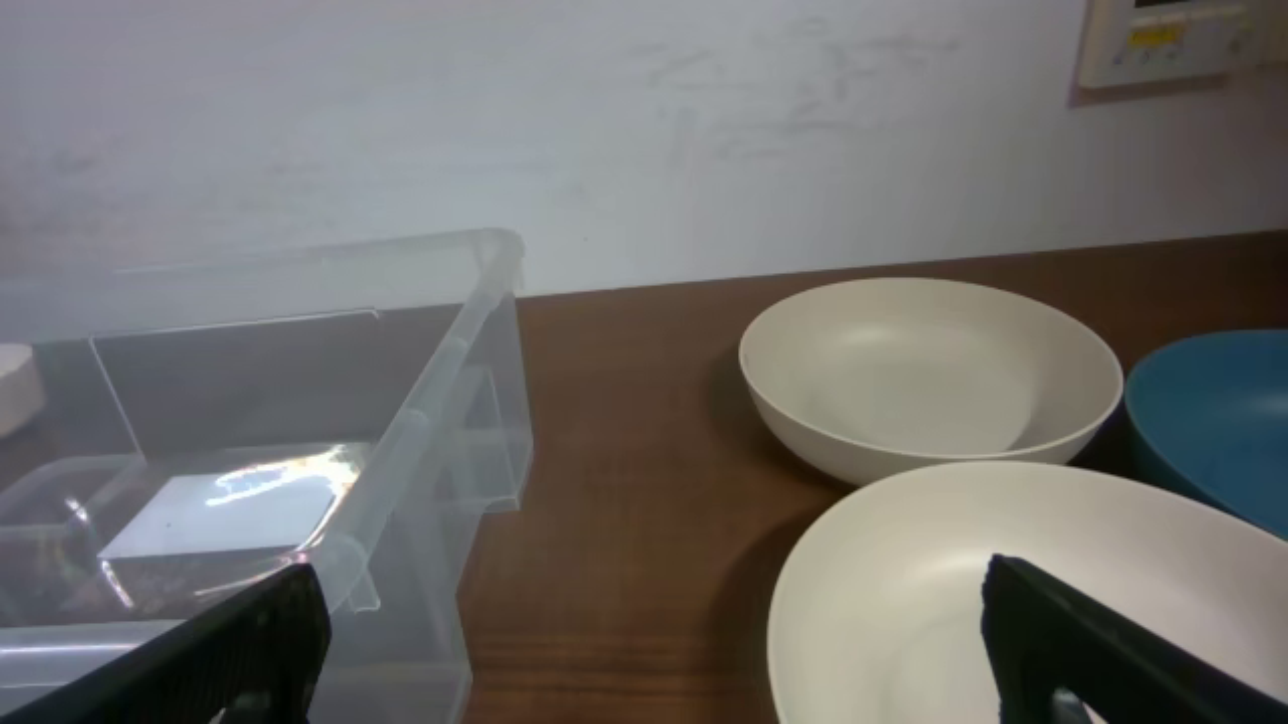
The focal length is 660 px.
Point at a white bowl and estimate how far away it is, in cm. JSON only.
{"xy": [914, 373], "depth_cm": 43.9}
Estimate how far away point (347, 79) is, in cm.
55.8
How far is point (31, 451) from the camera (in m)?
0.456
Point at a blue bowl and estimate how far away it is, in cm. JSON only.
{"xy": [1210, 383], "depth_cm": 36.9}
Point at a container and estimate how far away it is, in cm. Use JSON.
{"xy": [278, 423], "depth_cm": 43.8}
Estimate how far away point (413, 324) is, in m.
0.398
